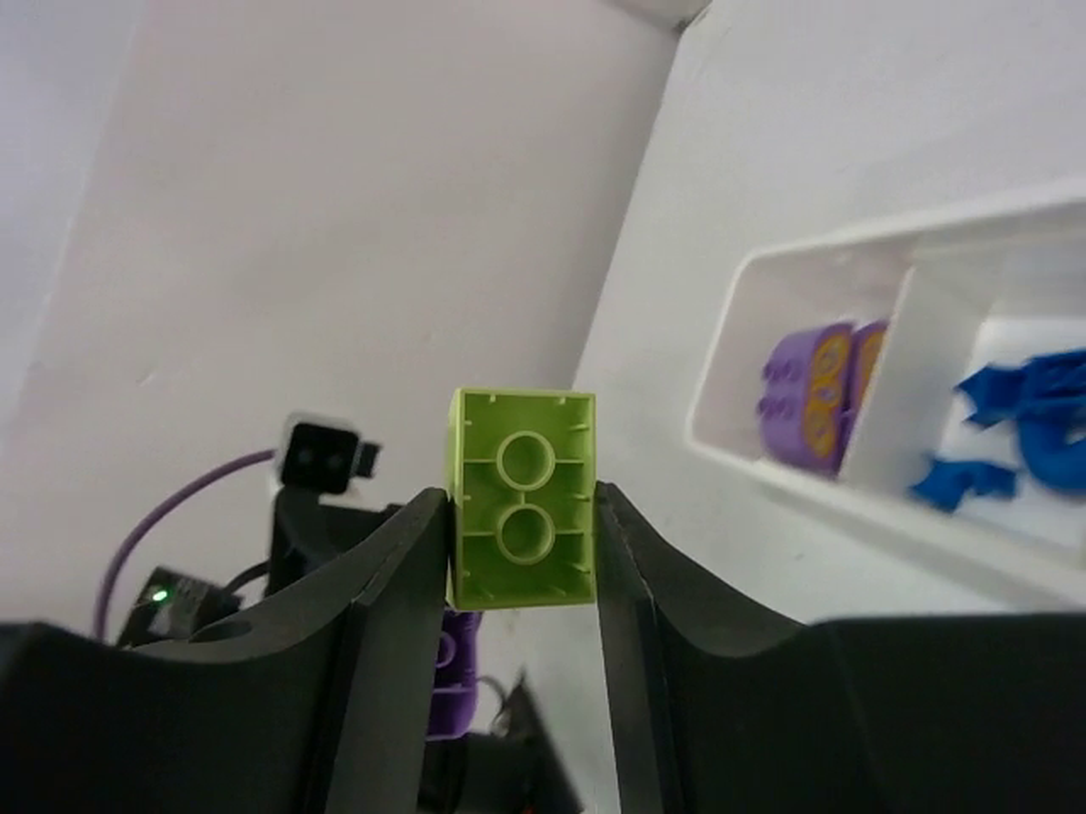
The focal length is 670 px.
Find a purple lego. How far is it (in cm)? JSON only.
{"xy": [805, 373], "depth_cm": 27.0}
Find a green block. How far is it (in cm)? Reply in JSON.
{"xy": [521, 445], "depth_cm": 14.4}
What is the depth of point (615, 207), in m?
0.825
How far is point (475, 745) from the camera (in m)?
0.505
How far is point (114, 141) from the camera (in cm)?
69.7
